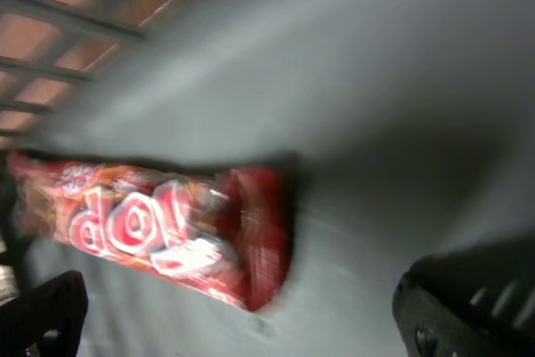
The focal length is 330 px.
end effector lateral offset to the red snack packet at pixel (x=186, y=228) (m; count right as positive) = -0.02
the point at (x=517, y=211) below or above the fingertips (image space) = above
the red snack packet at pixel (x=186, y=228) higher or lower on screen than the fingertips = higher
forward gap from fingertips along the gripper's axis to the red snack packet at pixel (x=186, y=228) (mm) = 24
